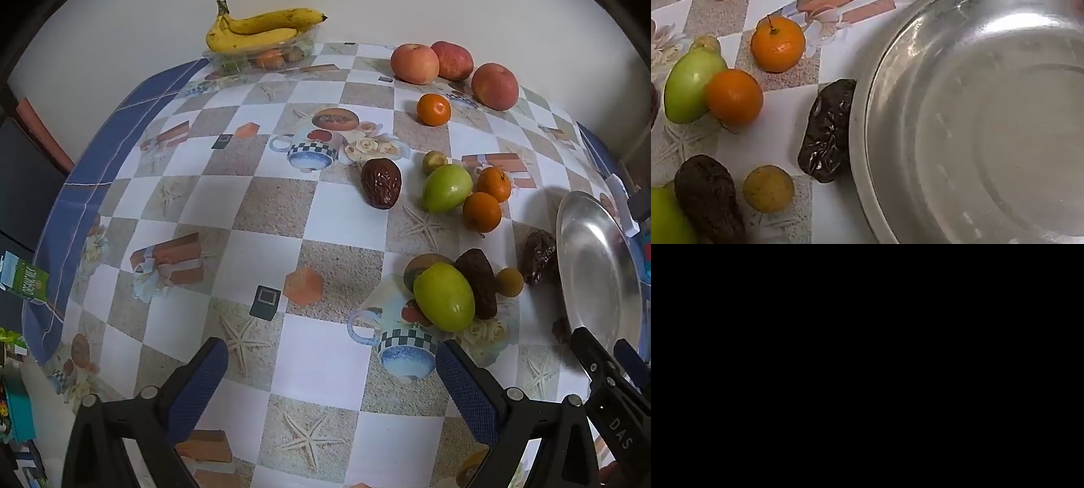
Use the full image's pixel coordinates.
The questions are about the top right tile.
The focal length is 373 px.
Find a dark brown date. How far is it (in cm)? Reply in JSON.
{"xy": [711, 204], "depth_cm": 17.0}
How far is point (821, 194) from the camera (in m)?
0.195
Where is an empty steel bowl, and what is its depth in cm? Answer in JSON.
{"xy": [1055, 160], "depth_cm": 19.7}
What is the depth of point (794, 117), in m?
0.218
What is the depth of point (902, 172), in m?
0.189
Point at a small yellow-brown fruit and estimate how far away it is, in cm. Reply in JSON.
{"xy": [768, 189], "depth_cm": 17.6}
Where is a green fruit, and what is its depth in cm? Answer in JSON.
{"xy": [662, 228], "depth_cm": 15.5}
